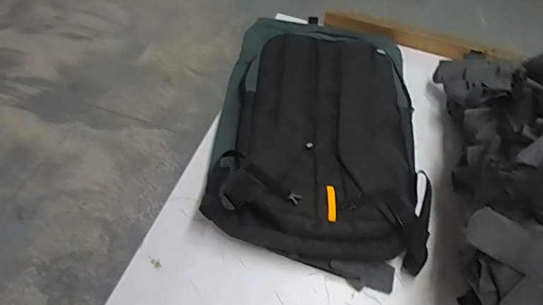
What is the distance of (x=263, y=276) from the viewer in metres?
0.63

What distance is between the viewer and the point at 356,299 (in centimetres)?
61.2

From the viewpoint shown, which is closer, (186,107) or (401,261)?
(401,261)

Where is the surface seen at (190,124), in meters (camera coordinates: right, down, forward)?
(-0.463, -0.162, 2.269)

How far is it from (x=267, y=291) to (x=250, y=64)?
1.516ft

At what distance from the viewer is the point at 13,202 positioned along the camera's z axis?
1750mm

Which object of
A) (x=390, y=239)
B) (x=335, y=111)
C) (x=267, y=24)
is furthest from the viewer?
(x=267, y=24)

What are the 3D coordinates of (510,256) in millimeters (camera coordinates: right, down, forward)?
(266, 116, 449)

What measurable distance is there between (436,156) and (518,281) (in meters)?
0.39

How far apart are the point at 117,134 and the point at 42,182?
0.41m

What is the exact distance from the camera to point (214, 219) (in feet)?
2.06

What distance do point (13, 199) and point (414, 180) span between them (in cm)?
176.1

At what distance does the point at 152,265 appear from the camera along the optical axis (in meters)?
0.63

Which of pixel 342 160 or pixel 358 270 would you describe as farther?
pixel 342 160

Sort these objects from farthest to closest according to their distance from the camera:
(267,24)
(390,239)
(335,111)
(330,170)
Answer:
1. (267,24)
2. (335,111)
3. (330,170)
4. (390,239)

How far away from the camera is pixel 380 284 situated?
24.63 inches

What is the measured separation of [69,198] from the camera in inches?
70.41

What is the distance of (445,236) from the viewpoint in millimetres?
683

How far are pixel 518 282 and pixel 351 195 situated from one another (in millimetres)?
260

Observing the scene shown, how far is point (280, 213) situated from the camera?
0.62 meters

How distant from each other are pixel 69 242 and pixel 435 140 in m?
1.51

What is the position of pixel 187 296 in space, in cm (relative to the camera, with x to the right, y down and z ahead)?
(-13.0, 22.4, 61.6)

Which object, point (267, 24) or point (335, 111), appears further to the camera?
point (267, 24)
